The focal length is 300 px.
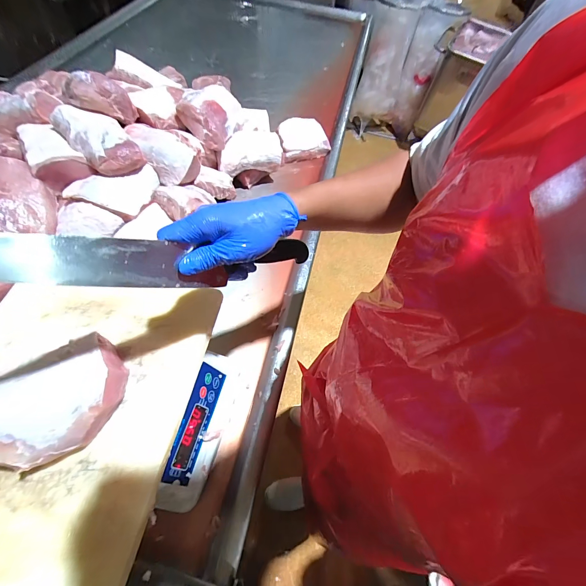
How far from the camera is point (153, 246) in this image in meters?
0.283

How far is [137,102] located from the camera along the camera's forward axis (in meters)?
0.754

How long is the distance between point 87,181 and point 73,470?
0.524 metres

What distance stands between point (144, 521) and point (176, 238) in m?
0.299

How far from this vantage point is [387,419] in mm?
199

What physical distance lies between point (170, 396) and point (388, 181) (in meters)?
0.392

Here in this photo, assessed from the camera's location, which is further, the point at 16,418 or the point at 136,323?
the point at 136,323

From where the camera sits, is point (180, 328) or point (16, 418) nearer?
point (16, 418)

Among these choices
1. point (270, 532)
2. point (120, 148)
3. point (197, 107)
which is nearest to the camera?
point (120, 148)

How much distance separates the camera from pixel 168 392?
0.389m

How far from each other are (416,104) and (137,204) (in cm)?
251.6

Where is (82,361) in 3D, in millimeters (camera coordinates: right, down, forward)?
(-240, 78, 339)

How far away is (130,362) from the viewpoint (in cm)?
39.7

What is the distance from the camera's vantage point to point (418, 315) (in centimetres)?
21.2

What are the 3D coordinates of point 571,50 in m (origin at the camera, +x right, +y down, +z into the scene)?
(0.141, -0.123, 0.151)

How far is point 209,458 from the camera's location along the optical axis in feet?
1.511

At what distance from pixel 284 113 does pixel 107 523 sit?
3.777 feet

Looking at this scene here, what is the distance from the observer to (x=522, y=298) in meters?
0.149

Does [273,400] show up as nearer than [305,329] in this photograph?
Yes

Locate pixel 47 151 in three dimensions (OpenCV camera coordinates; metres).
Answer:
(-0.486, -0.281, 0.589)

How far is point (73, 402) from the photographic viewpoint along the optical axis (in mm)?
325

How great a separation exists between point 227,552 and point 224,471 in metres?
0.104

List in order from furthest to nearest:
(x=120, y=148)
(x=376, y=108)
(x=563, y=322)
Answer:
(x=376, y=108)
(x=120, y=148)
(x=563, y=322)
